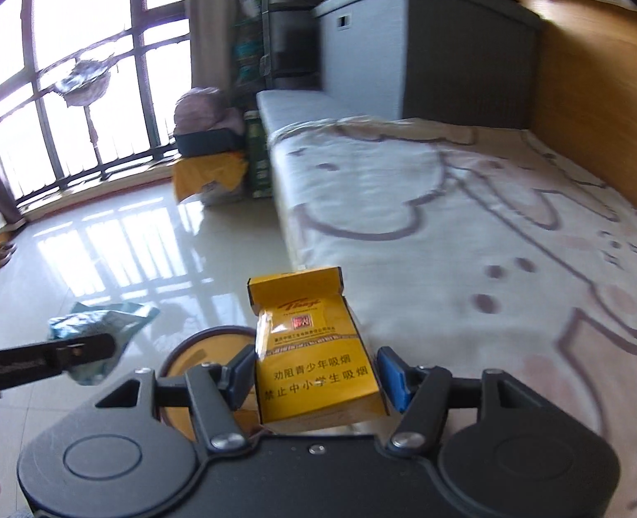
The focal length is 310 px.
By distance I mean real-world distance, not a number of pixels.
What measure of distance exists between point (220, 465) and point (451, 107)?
25.56 inches

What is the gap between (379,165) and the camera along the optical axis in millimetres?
393

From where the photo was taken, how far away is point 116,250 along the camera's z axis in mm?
1224

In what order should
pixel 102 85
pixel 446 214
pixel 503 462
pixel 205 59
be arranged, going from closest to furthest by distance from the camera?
pixel 503 462 < pixel 446 214 < pixel 102 85 < pixel 205 59

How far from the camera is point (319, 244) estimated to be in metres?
0.261

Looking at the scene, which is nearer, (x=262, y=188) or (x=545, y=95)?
(x=545, y=95)

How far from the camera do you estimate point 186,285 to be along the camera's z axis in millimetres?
1023

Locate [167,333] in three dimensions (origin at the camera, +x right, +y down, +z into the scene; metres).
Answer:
(-0.471, 0.226, 0.856)

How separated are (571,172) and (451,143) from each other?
0.270 meters

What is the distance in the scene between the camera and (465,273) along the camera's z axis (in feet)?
0.756

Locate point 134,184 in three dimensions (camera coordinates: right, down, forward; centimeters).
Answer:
(-119.9, -50.5, 172.0)

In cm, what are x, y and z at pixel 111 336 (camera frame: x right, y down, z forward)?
(-15.2, 5.5, 18.5)

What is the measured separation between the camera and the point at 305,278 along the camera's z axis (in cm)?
16.0

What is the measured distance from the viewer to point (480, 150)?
0.485 m

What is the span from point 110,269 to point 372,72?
4.014 feet

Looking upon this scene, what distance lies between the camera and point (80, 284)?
1.045 meters

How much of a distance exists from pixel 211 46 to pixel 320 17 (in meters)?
0.787

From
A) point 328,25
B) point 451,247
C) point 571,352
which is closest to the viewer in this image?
point 571,352

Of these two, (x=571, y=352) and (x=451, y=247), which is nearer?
(x=571, y=352)

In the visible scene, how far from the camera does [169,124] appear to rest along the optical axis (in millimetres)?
1663

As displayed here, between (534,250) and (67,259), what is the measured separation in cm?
175.5

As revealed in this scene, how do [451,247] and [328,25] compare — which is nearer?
[451,247]

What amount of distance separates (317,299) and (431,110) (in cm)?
52.5
